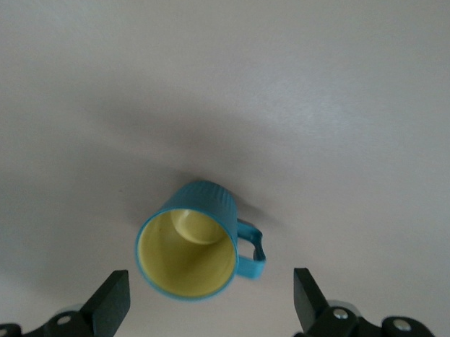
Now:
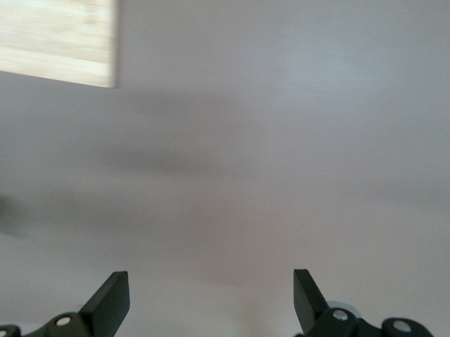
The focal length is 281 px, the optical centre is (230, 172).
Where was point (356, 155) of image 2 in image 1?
[227, 141]
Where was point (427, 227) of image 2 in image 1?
hidden
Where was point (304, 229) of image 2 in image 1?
[126, 236]
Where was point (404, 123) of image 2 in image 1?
[311, 113]
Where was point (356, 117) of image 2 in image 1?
[239, 79]
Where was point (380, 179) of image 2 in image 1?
[256, 192]
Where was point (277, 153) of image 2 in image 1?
[106, 98]
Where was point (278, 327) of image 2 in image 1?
out of view
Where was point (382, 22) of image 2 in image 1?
out of view
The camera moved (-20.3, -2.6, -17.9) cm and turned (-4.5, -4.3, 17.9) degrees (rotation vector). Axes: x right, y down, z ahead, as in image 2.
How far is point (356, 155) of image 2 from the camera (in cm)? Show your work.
Match in image 1: (227, 141)
Lens distortion: small
With the camera's turn undone = (227, 141) rotated by (4.5, 4.3, -17.9) degrees = (235, 118)
Disparity in x = 235 - 356 = -121 px
Pixels from centre = 235 - 230 = 5 px
Depth = (focal length * move right - pixels from centre * move ahead) / disparity = (281 * (-20.3) - 5 * (-17.9)) / (-121) = (-5704.3 - (-89.5)) / (-121) = -5614.8 / (-121) = 46.4 cm
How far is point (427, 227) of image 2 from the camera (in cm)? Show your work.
Match in image 1: hidden, so can't triangulate
Depth ≈ 49.4 cm
